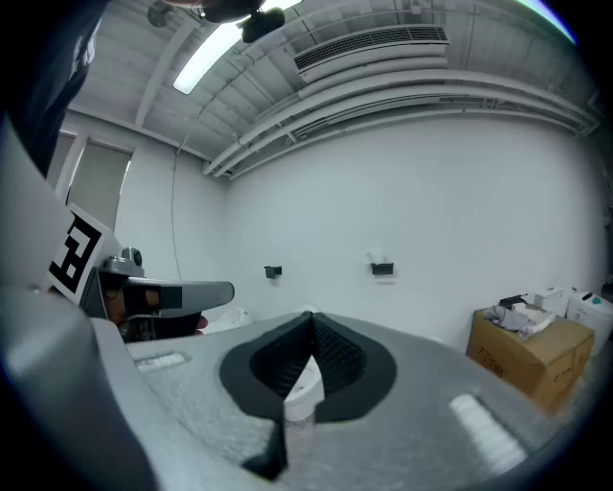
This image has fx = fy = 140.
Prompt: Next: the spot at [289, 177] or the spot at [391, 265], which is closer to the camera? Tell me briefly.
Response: The spot at [391, 265].

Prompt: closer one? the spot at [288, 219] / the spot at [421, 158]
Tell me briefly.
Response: That would be the spot at [421, 158].

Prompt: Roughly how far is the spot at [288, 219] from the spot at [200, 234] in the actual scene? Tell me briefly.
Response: Roughly 142 cm in a straight line.

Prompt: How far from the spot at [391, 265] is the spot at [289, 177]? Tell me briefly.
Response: Approximately 148 cm.

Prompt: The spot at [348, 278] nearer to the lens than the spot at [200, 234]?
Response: yes

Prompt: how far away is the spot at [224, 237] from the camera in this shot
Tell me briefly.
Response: That's 227 cm.

